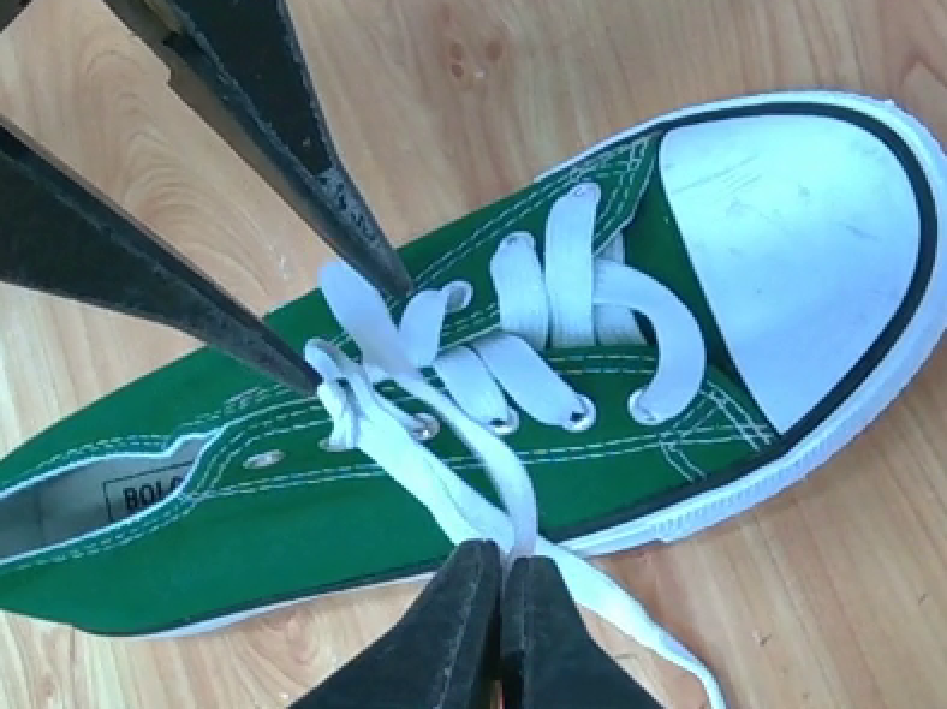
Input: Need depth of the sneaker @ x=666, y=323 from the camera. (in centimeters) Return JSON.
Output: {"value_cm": 21.4}
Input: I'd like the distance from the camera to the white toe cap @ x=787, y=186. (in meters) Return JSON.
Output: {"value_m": 0.214}
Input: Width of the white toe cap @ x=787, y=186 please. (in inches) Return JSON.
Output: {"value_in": 1.8}
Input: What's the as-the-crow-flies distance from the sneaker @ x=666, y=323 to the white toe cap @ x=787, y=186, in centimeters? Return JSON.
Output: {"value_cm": 3.8}
